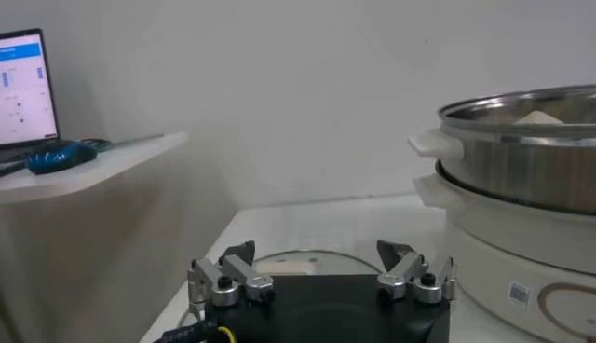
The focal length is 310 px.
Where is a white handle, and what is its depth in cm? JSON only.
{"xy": [435, 144], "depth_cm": 33.2}
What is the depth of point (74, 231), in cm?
81.6
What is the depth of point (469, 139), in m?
0.305
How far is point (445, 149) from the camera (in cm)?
32.4
